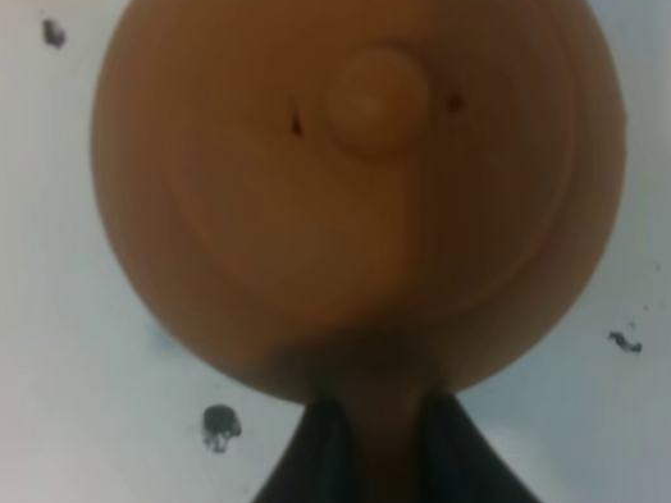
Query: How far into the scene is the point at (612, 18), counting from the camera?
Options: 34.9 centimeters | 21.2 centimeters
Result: 21.2 centimeters
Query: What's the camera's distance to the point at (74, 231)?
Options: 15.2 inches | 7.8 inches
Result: 7.8 inches
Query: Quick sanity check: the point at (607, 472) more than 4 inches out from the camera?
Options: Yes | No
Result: Yes
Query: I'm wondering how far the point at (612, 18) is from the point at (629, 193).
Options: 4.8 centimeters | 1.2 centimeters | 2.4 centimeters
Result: 4.8 centimeters
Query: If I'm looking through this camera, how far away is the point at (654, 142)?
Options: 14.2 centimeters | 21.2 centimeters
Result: 21.2 centimeters
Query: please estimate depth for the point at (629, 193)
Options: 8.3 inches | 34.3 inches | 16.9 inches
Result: 8.3 inches
